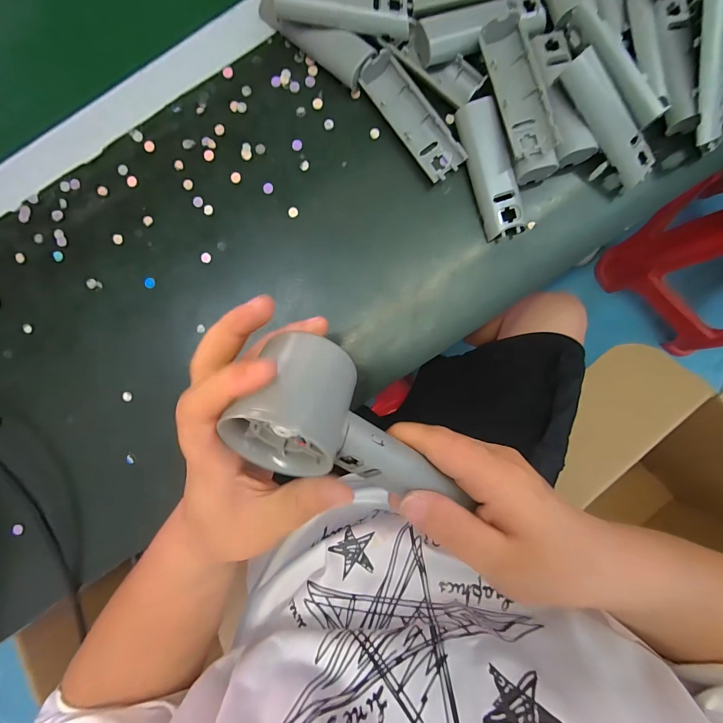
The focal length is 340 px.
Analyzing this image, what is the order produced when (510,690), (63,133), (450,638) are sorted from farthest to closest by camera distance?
(63,133)
(450,638)
(510,690)

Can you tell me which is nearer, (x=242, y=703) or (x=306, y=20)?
(x=242, y=703)

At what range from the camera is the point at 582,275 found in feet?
3.610

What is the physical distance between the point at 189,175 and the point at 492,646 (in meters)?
0.414

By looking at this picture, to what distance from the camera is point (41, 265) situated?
286mm

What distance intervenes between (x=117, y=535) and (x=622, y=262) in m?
1.314

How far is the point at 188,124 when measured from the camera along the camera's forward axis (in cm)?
28.5

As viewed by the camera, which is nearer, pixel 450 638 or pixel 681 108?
pixel 450 638

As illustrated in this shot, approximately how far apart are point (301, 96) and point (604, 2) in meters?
0.249

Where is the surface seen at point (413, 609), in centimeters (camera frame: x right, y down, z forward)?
(4.0, 19.0, 25.7)

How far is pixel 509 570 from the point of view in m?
0.168

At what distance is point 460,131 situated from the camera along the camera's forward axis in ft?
0.897

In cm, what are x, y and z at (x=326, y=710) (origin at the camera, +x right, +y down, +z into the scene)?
(-2.0, 20.3, 19.5)

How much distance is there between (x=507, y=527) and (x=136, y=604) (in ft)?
0.828

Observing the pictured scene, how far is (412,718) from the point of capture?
0.623 feet

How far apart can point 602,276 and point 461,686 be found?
48.63 inches

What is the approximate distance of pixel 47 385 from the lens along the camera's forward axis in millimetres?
292

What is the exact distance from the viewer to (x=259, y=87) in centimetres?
28.4

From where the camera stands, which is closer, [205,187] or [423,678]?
[423,678]

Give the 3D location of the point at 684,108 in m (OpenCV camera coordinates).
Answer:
(0.251, -0.196, 0.261)

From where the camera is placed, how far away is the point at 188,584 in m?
0.212

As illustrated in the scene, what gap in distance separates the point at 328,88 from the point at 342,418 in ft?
0.929

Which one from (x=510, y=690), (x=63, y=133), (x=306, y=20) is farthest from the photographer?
(x=63, y=133)
